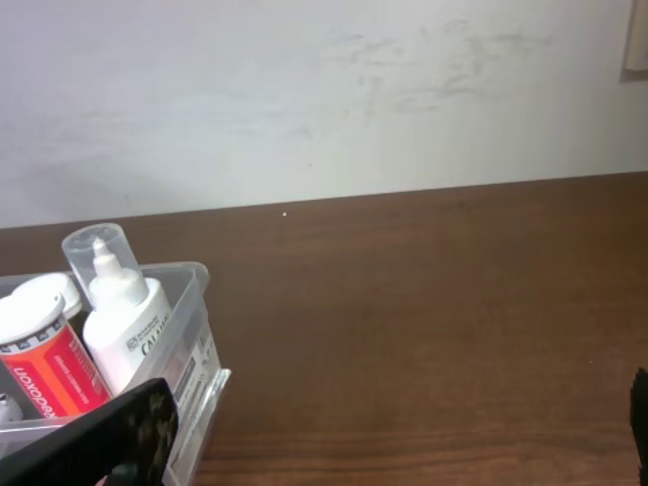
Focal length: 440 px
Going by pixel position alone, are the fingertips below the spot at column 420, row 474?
No.
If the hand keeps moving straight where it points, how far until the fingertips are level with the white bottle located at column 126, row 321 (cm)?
13.1 centimetres.
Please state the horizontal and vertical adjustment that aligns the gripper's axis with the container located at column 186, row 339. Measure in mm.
120 millimetres left; 91 millimetres down.
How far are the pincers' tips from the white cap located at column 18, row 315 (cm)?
19.2 centimetres.
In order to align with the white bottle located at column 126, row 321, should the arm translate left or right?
Left.
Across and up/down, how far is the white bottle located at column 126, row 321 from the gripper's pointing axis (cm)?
14.6 centimetres left; 7.2 centimetres down.
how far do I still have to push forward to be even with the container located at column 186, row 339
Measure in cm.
14.1 centimetres.
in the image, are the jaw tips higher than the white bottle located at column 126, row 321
No.
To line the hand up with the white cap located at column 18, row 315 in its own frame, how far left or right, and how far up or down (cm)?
16.5 centimetres left; 4.0 centimetres down.
